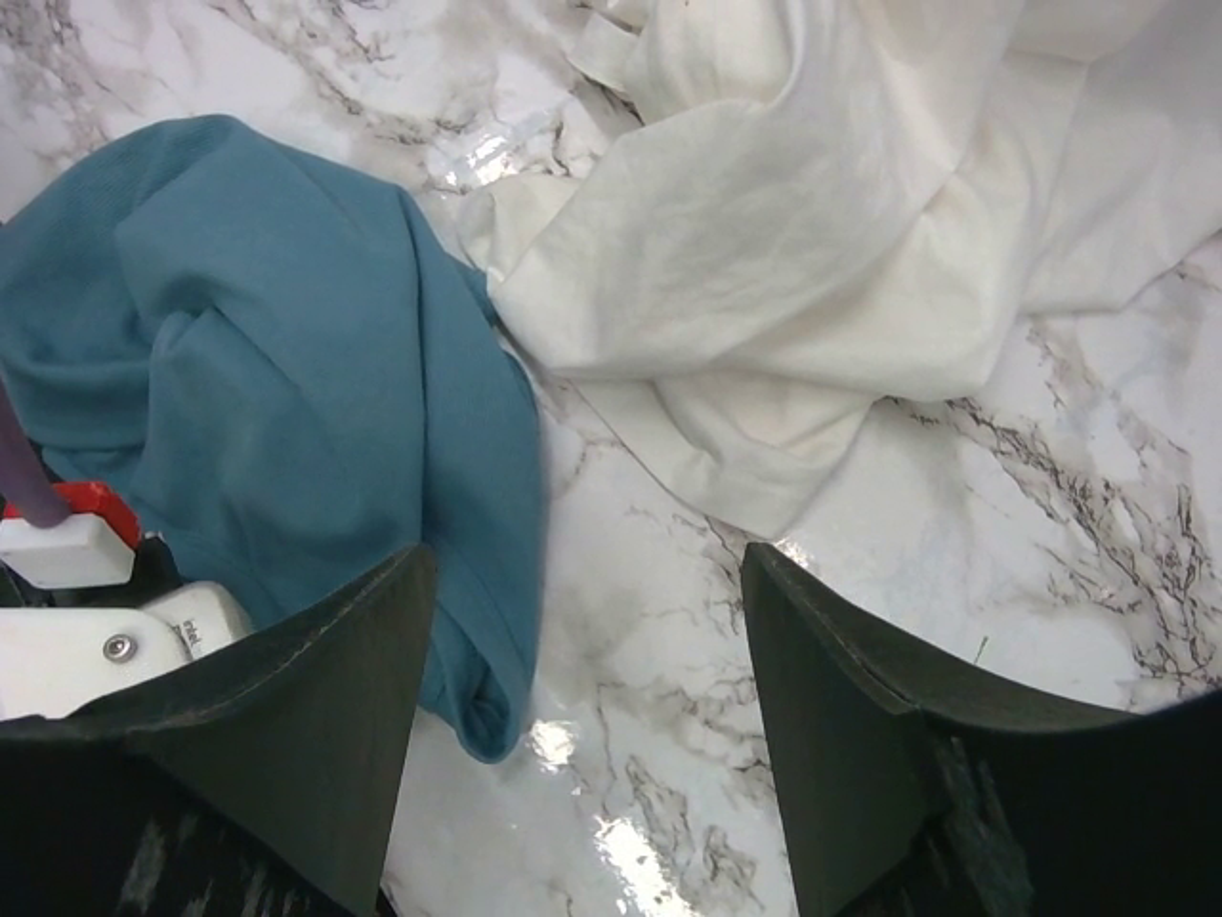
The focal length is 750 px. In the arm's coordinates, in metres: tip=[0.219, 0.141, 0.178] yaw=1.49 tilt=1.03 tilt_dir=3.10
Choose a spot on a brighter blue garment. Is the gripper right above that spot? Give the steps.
Brighter blue garment: pixel (249, 342)
Spot straight below the gripper: (629, 572)
Gap right in the image ≈ -0.133 m
Gap up in the image ≈ 0.083 m
Image right, in the arm's axes = (cos(yaw), sin(yaw)) = (cos(1.49), sin(1.49)) = (0.081, 0.997)
Image up, in the arm's axes = (-sin(yaw), cos(yaw)) = (-0.997, 0.081)
Move = gap right × image right + gap up × image up = -0.133 × (0.081, 0.997) + 0.083 × (-0.997, 0.081) = (-0.094, -0.126) m
Target = tip + move = (0.219, 0.141) + (-0.094, -0.126) = (0.125, 0.015) m
Distance to move = √((-0.094)² + (-0.126)²) = 0.157 m
Lined up (within 0.02 m)? 0.157 ≥ 0.02, so no
